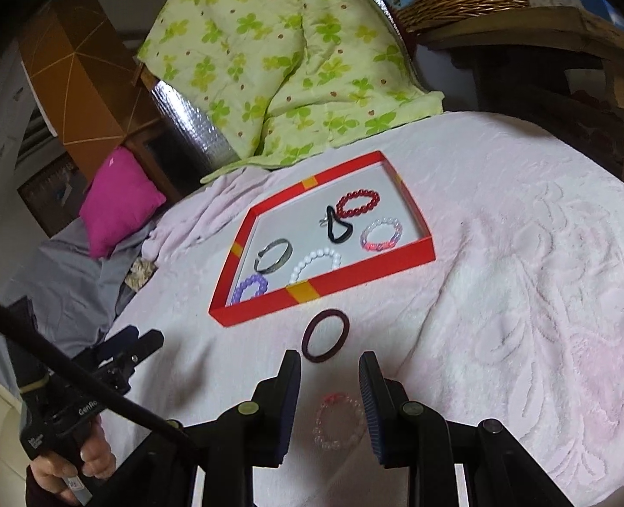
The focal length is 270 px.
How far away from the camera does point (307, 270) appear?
1.035 feet

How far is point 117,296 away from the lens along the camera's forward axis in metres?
0.666

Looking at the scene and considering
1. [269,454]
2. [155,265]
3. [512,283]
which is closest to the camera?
[269,454]

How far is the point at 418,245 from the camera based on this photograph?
0.231 meters

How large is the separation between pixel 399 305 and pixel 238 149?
0.920 m

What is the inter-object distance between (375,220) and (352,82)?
0.665 meters

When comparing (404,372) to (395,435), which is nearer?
(395,435)

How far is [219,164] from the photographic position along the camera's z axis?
1.109 metres

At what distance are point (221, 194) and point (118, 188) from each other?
0.497 metres

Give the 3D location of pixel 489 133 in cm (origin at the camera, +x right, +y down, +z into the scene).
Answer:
(33.1, -24.5, 39.4)

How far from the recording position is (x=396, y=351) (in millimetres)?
191

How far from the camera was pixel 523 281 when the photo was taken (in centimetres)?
17.5

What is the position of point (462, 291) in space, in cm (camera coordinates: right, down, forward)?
(12.6, 2.9, 19.8)

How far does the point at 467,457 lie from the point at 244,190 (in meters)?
0.697

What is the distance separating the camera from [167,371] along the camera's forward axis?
31.8 centimetres

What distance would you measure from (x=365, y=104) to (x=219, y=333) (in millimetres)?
761

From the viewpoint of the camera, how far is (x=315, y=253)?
32.9 centimetres

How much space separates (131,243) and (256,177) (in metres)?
0.515

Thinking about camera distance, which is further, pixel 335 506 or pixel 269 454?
pixel 335 506

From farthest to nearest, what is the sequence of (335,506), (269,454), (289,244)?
1. (289,244)
2. (335,506)
3. (269,454)

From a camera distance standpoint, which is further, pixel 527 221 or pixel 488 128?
pixel 488 128

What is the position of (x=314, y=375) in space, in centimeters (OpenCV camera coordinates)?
(0.1, 10.3, 21.1)

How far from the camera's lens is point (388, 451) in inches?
2.32
